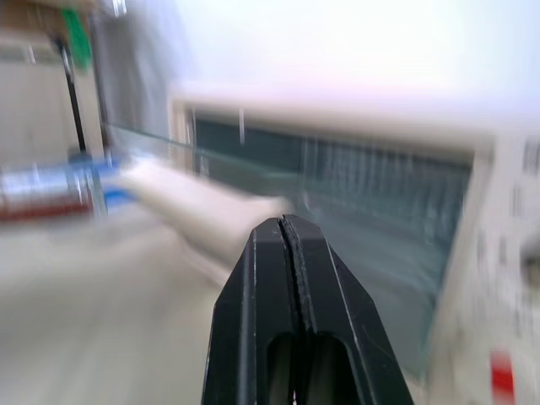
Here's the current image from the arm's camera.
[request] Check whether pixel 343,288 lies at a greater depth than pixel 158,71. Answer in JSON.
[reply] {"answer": false}
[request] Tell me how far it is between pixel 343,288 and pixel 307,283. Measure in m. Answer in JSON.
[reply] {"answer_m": 0.007}
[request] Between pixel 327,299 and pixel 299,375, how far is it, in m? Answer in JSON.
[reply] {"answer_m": 0.015}
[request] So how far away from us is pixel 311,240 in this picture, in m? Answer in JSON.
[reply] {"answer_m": 0.076}
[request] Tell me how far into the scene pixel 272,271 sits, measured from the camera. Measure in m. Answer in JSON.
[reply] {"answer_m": 0.069}
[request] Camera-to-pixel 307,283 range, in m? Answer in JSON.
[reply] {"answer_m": 0.066}
